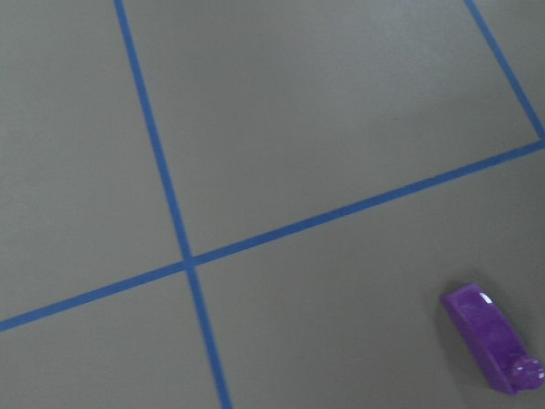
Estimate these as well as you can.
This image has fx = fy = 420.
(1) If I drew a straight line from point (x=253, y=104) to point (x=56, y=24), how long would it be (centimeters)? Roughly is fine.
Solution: approximately 26 centimetres
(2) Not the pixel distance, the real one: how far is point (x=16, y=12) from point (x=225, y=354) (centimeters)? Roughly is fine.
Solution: approximately 47 centimetres
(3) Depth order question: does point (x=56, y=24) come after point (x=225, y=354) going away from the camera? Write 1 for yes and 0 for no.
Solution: 1
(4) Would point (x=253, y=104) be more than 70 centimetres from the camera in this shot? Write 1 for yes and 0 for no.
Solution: 0
